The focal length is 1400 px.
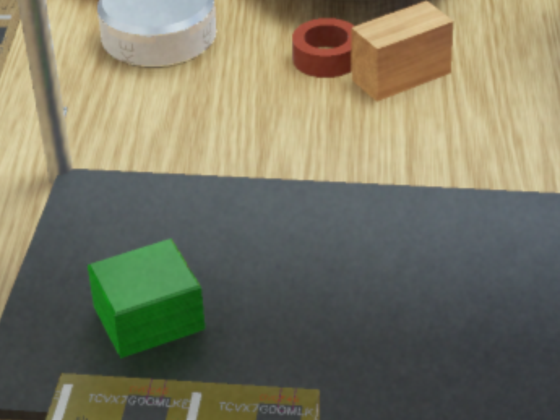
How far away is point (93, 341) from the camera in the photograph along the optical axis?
2.578 ft

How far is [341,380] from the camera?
0.76m

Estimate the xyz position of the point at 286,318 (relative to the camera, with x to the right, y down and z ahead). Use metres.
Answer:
(0.004, 0.062, 0.794)

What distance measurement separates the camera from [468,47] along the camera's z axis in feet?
3.33

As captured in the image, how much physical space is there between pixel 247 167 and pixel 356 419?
23.6 cm

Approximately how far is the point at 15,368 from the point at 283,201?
0.663ft

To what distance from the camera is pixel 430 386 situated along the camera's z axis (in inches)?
29.55

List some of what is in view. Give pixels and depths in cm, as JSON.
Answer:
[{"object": "block", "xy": [146, 297], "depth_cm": 76.1}]

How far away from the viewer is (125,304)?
29.82 inches

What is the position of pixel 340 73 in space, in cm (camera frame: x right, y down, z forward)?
(4.3, -9.7, 99.2)

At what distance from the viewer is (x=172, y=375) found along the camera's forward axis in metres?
0.76

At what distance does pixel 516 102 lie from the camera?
3.156 ft

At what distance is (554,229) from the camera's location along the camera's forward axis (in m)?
0.85
